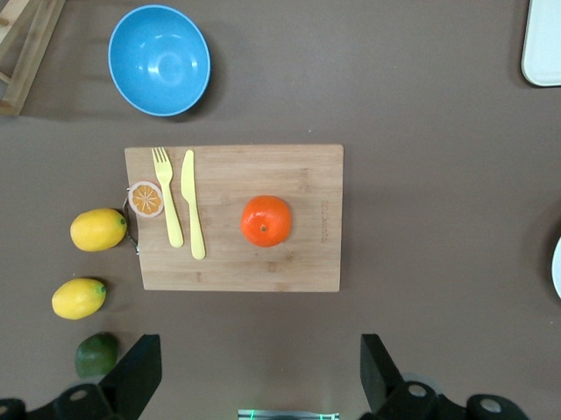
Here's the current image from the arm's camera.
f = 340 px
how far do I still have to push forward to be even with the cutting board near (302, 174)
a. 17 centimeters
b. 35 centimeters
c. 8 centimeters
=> b.
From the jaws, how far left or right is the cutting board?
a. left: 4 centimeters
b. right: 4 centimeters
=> b.
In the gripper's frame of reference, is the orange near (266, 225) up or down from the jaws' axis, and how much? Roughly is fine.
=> Up: 2 centimeters
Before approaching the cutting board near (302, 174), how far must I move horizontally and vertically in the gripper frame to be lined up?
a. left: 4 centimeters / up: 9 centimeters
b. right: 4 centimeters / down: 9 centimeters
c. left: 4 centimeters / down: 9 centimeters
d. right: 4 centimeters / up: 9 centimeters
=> d.
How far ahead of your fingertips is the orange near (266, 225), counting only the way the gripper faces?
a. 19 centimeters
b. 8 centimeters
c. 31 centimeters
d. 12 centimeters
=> c.
